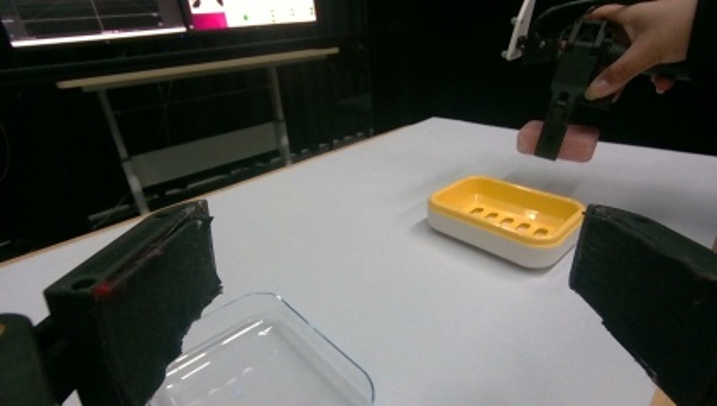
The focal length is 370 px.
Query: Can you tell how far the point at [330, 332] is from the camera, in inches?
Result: 11 in
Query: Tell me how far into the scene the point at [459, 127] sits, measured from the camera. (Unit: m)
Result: 0.74 m
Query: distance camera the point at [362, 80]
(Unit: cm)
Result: 248 cm
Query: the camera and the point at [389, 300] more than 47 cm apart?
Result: no
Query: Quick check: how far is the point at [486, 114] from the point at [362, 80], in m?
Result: 1.57 m
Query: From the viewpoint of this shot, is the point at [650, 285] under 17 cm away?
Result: yes
